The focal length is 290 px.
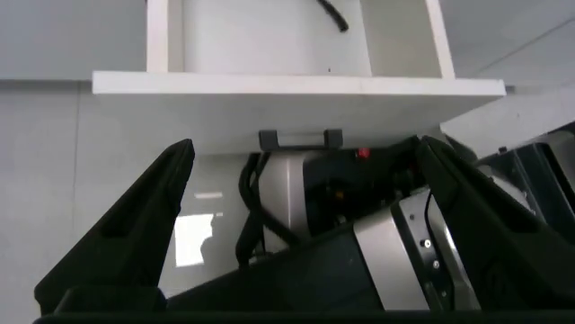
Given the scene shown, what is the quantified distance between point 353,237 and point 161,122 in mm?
227

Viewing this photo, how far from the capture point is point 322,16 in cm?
45.9

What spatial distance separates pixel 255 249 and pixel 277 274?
0.287 meters

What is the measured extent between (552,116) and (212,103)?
1089 millimetres

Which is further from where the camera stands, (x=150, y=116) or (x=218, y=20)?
(x=218, y=20)

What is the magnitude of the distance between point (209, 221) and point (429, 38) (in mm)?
575

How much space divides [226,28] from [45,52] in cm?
31.4

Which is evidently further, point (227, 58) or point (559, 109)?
point (559, 109)

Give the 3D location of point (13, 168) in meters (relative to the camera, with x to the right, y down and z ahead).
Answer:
(-0.584, 0.003, 0.634)

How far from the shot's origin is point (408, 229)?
0.316 m

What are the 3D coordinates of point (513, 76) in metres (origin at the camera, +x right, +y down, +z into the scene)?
(0.642, -0.253, 0.819)

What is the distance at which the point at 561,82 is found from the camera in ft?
2.926

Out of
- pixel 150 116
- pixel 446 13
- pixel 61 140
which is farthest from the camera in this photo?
pixel 61 140

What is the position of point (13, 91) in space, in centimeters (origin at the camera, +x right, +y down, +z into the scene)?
(-59.1, -16.5, 64.2)

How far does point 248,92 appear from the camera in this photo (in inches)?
9.29

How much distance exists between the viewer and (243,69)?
422 mm

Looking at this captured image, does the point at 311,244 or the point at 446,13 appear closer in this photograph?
the point at 311,244

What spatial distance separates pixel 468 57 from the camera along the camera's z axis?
2.271 feet

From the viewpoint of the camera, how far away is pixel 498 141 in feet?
2.748

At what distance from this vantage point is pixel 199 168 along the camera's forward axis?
709mm

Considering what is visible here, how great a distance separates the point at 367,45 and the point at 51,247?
751 mm

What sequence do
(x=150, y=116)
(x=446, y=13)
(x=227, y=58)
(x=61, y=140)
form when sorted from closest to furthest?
(x=150, y=116), (x=227, y=58), (x=446, y=13), (x=61, y=140)

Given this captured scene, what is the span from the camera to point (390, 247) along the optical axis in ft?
1.027
